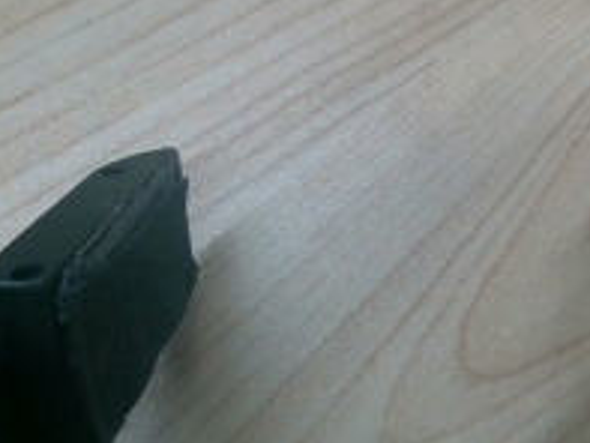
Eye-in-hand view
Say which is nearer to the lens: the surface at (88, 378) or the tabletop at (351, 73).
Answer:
The surface at (88, 378).
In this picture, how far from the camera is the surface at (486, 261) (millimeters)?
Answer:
101 mm.
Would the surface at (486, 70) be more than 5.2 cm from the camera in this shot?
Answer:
Yes.
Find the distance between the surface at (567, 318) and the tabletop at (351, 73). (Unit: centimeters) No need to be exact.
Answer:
6 cm.
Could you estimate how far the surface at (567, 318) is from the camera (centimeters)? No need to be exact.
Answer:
10 cm.
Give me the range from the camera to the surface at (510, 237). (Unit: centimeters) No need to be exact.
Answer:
10 cm.
